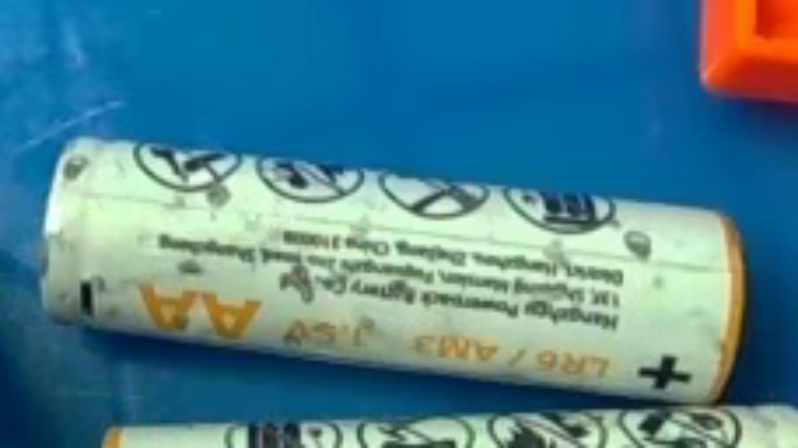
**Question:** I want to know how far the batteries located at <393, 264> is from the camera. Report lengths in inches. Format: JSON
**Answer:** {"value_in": 3.7}

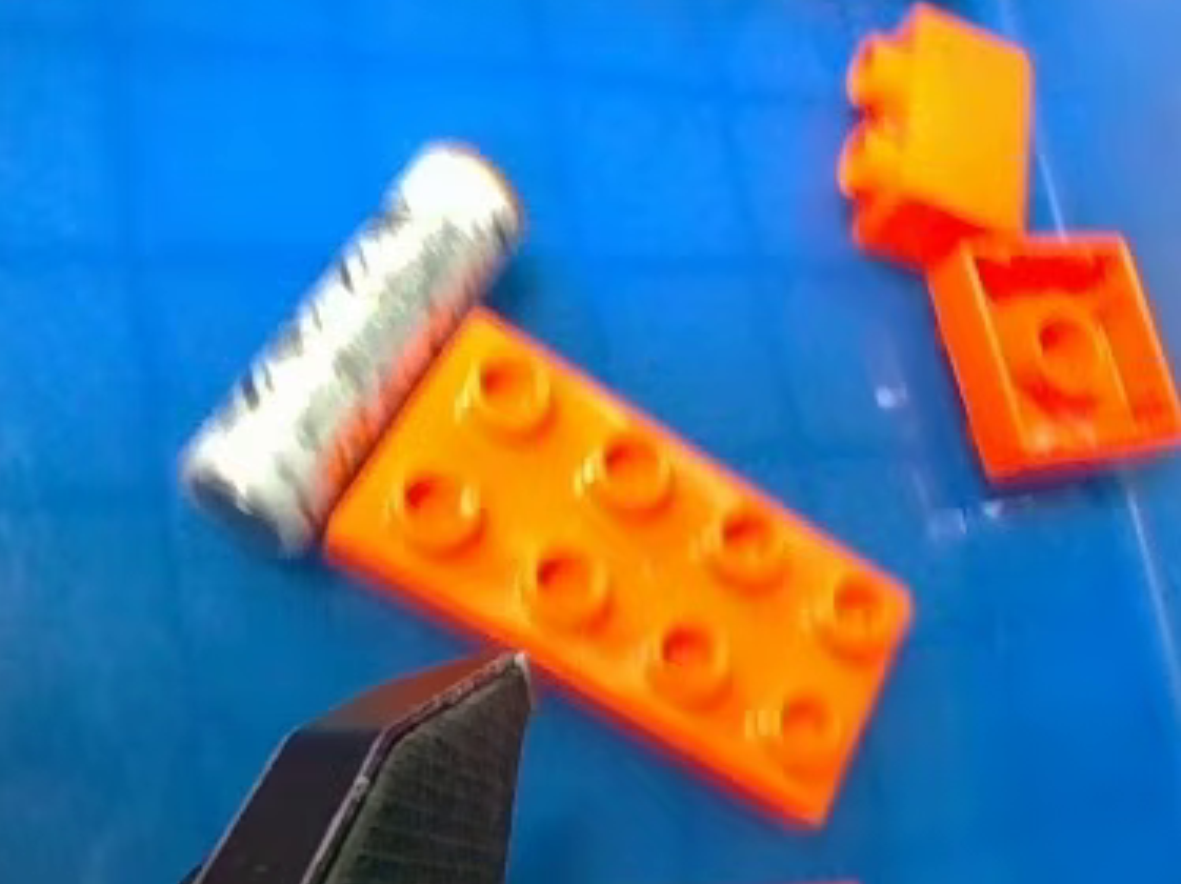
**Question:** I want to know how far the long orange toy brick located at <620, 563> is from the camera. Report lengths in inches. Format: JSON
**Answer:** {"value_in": 5.4}

